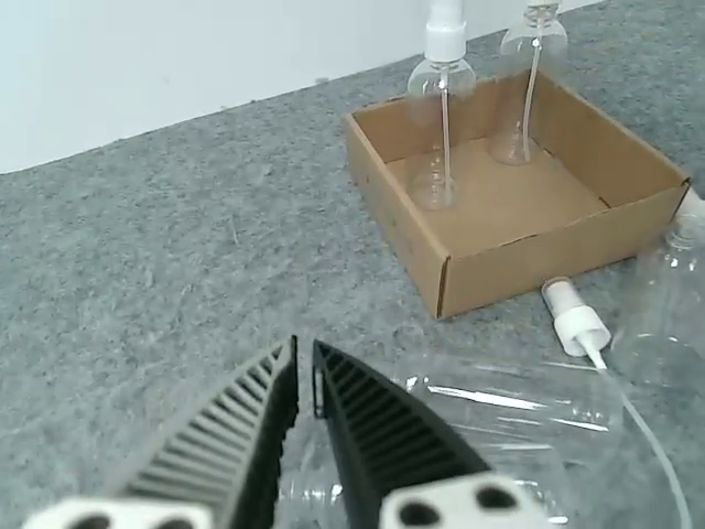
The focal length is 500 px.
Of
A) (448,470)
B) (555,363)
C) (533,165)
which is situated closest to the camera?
(448,470)

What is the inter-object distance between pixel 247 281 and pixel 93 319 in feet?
0.394

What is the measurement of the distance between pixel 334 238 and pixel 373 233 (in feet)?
0.108

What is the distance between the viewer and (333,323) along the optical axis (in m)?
0.356

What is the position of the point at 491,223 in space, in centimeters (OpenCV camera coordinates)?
(11.3, -3.7, 39.8)

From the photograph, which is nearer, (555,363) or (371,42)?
(555,363)

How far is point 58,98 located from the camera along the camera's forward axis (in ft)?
1.612

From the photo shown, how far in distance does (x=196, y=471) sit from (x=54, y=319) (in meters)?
0.361

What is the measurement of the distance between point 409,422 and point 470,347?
235 millimetres

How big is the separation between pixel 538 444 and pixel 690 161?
29.6 cm

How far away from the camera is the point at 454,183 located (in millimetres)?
426

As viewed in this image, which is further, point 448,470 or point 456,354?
point 456,354

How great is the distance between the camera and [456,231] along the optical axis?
0.394 m

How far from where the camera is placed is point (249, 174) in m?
0.462

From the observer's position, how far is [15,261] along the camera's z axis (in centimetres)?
42.3

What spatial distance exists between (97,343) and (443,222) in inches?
11.03

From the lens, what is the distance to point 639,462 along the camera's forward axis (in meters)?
0.261

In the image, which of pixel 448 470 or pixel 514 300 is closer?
pixel 448 470

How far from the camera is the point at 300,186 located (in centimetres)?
44.5

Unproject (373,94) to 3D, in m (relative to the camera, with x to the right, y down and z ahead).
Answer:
(0.025, -0.186, 0.529)

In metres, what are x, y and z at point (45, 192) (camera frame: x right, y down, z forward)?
(-0.291, -0.073, 0.476)

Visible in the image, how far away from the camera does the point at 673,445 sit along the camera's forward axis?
0.264 m

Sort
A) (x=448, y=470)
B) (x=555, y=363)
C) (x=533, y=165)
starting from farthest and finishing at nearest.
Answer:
(x=533, y=165), (x=555, y=363), (x=448, y=470)
